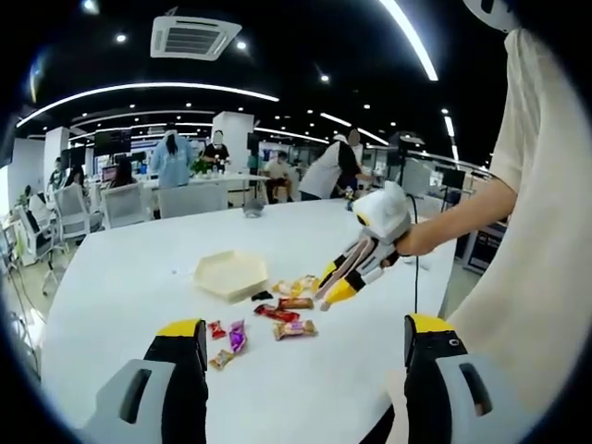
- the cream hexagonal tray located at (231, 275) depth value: 52 cm
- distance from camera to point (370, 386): 24 cm
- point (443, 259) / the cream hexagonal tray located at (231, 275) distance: 89 cm
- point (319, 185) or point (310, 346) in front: Point (310, 346)
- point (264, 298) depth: 45 cm
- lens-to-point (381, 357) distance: 30 cm
